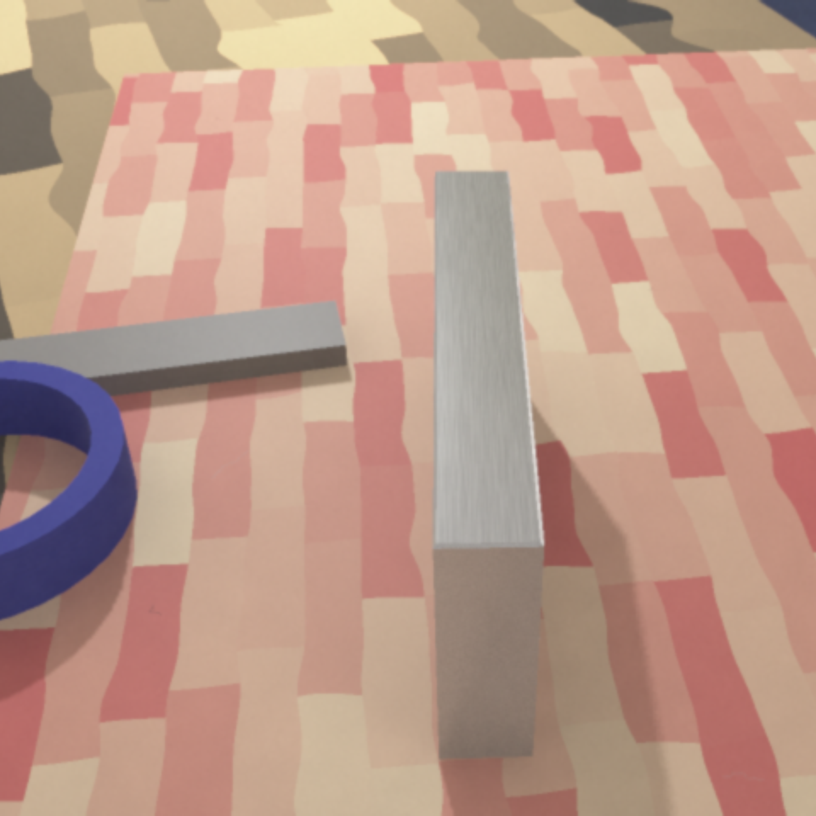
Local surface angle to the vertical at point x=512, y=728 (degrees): 0
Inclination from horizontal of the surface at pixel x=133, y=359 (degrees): 0
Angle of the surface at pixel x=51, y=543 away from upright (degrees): 1
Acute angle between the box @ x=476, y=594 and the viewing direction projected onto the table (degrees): 3
